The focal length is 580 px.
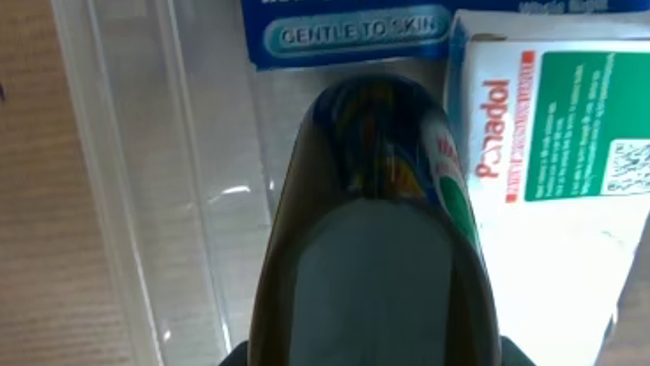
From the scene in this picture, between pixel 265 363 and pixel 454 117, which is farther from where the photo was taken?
pixel 454 117

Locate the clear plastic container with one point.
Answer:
[119,200]

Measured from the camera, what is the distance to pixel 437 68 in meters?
0.140

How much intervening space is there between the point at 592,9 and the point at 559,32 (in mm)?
29

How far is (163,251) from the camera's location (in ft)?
0.612

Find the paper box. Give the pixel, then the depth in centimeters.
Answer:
(567, 149), 12.5 centimeters

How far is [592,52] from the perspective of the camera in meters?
0.113

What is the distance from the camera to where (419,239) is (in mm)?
70

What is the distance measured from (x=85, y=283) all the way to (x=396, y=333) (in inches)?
5.91

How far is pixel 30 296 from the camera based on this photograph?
0.190 meters

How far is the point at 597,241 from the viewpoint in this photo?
0.455 feet

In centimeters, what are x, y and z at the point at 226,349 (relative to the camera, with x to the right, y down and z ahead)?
(-3.2, 5.5, 19.6)

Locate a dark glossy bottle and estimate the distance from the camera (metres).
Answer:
(375, 324), 0.067 metres

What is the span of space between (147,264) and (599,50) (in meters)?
0.145

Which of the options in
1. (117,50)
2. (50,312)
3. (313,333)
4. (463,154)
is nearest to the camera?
(313,333)

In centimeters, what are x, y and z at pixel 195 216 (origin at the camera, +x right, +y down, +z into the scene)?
(-4.0, 1.0, 18.3)

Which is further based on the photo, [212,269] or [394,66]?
[212,269]

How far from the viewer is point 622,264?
0.469 feet

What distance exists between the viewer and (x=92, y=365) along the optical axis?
0.647ft
